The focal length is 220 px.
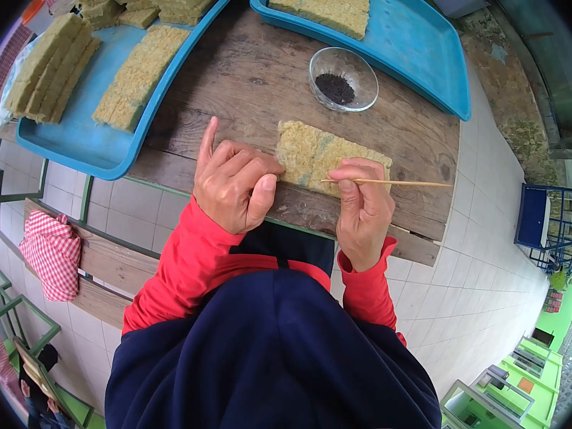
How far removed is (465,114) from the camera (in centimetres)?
26.6

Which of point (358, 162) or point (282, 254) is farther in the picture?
point (282, 254)

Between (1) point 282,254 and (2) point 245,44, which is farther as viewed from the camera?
(1) point 282,254

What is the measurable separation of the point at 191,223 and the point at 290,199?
11.8 cm

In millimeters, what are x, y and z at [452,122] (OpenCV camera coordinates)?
(328, -184, 311)

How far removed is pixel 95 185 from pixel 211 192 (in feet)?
3.56

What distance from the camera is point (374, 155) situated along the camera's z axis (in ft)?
0.85

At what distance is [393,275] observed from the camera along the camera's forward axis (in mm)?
1191

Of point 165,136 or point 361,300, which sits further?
point 361,300

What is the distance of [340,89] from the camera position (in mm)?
253

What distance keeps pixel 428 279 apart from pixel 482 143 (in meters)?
1.44

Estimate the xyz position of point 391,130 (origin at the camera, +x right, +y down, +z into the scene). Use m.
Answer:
(0.157, -0.127, 0.283)

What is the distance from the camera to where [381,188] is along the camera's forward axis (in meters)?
0.19

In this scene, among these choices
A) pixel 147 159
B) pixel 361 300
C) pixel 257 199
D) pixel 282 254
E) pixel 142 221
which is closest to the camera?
pixel 257 199

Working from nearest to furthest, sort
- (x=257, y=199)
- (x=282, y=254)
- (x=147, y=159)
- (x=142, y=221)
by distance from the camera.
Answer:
1. (x=257, y=199)
2. (x=147, y=159)
3. (x=282, y=254)
4. (x=142, y=221)

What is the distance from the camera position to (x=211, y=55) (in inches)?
8.63

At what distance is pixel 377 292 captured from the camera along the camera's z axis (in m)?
0.25

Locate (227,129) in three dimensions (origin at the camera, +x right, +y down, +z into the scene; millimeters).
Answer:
(-69, -99, 237)

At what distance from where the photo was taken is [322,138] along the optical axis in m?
0.24

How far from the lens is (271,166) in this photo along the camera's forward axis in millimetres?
203

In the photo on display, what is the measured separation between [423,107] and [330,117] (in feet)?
0.64

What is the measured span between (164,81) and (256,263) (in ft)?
1.07

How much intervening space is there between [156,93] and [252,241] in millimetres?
324
